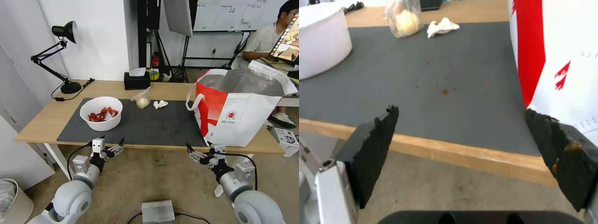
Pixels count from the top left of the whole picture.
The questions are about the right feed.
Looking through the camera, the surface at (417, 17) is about 47cm away.
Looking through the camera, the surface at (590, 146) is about 7cm away.
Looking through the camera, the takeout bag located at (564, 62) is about 14cm away.
